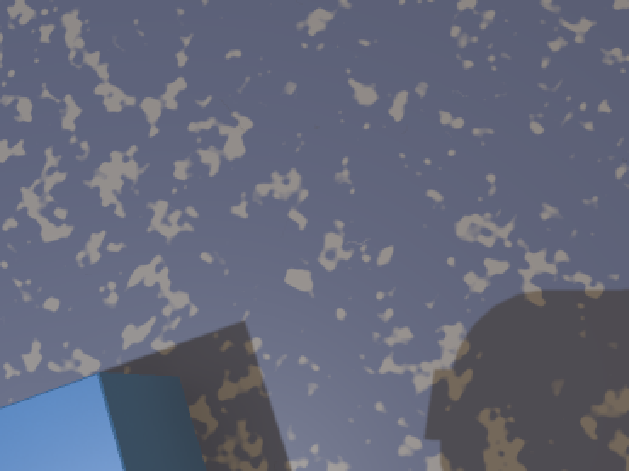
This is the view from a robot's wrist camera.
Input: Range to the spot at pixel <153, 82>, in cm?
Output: It's roughly 23 centimetres from the lens.
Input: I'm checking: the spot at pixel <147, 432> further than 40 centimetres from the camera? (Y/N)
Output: N.
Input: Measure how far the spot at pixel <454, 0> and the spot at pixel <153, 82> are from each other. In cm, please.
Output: Estimated: 10 centimetres.
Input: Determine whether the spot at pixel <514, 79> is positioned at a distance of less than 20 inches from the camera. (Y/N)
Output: Y.
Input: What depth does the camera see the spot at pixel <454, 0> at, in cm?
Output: About 22 centimetres from the camera.
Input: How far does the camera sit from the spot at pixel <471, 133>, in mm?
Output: Close to 207 millimetres.
